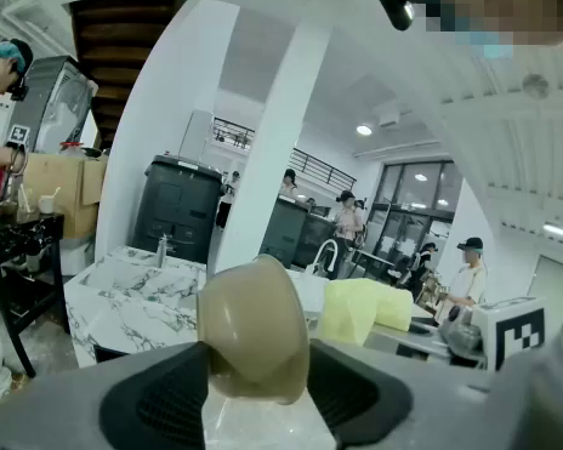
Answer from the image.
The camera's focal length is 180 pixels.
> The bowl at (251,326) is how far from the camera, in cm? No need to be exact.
Around 9 centimetres
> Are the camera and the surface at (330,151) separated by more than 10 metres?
No
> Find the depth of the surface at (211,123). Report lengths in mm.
Around 2364 millimetres
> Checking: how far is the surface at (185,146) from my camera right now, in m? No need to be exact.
Around 2.19 metres
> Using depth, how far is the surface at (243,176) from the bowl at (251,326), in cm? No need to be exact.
Around 93 centimetres
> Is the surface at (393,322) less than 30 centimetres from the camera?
Yes
